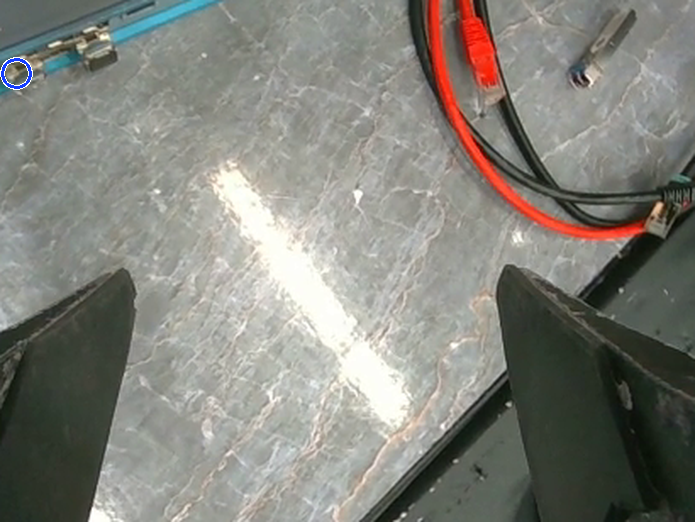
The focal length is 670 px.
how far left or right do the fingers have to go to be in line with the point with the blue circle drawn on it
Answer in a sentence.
Compared with the fingertips, the point with the blue circle drawn on it sits off to the side by 11.5 cm to the left.
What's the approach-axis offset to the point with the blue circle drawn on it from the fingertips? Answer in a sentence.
The along-axis distance from the fingertips to the point with the blue circle drawn on it works out to 11.8 cm.
